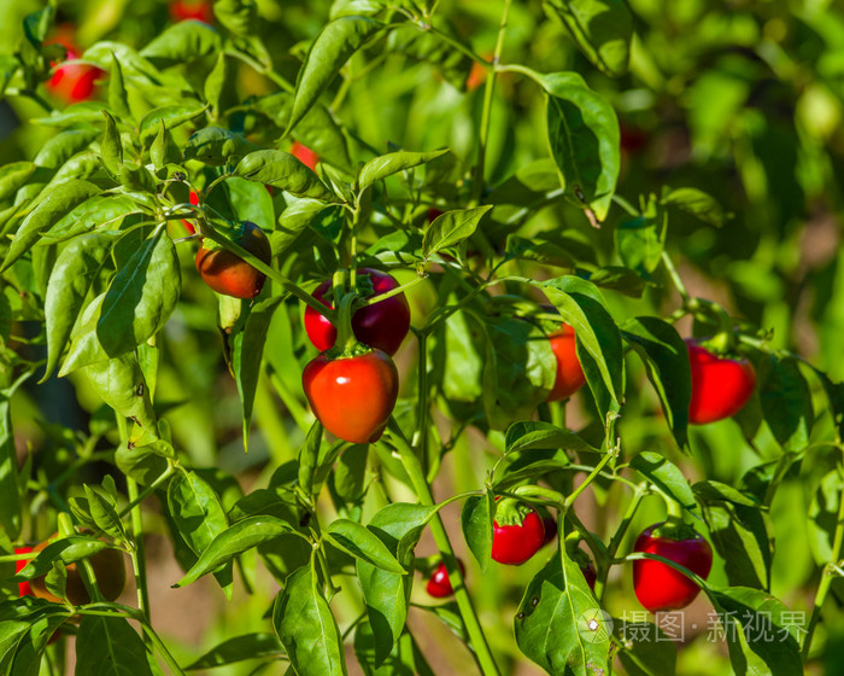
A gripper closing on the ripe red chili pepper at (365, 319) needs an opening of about 0.032 metres.
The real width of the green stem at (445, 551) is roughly 0.004 metres.
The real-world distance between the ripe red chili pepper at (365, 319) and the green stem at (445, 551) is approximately 0.089 metres.
